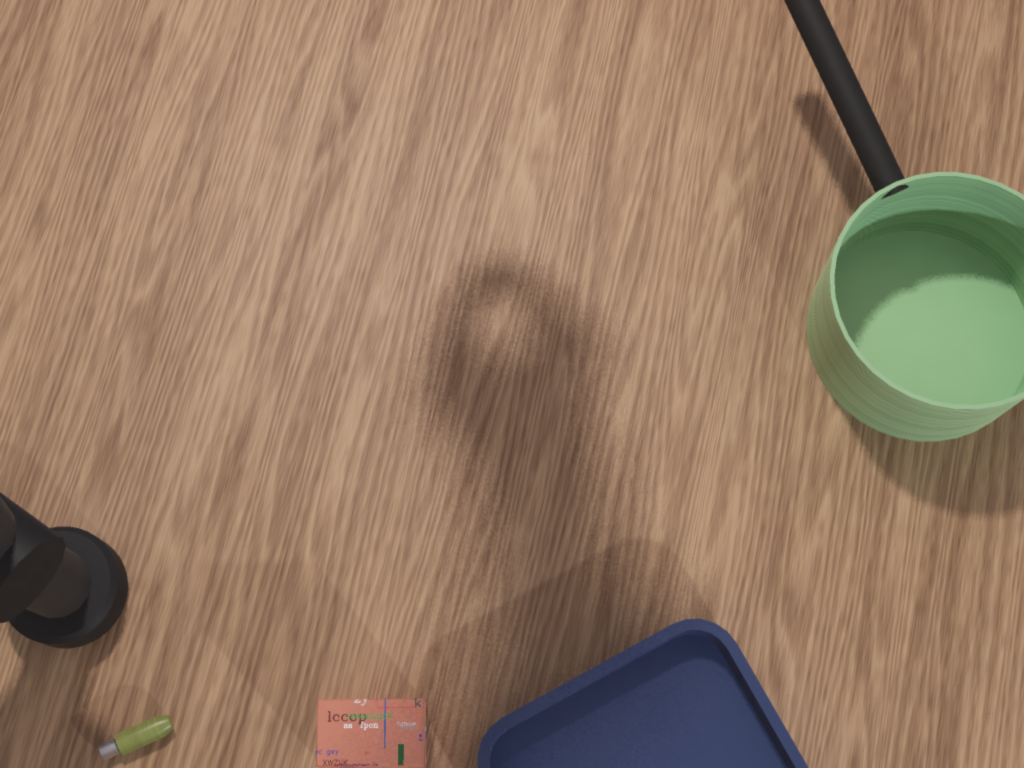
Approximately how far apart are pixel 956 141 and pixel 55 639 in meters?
0.751

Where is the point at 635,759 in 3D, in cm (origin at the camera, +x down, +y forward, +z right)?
(25.3, 96.0, 8.3)

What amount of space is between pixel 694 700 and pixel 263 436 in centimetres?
35.6

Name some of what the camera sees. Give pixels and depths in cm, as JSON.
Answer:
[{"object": "box", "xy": [371, 733], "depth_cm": 92.0}, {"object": "plug", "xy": [136, 737], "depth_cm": 95.4}]

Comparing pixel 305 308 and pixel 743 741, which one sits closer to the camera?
pixel 743 741

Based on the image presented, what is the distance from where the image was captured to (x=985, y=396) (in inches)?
40.60

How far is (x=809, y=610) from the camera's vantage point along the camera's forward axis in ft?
3.253

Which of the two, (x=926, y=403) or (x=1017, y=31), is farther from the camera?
(x=1017, y=31)

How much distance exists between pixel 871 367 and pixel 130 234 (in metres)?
0.550

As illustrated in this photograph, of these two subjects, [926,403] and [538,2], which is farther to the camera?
[538,2]

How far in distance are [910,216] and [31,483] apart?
66.4cm

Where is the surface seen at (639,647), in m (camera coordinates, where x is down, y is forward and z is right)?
(0.176, 0.955, 0.085)

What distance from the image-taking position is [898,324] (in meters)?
1.047

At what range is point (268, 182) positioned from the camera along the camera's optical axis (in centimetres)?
108.6

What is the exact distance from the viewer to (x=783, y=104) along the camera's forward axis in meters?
1.103

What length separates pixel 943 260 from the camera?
1061 millimetres

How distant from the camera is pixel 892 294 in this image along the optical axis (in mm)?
1054

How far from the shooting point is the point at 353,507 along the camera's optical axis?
1014 millimetres
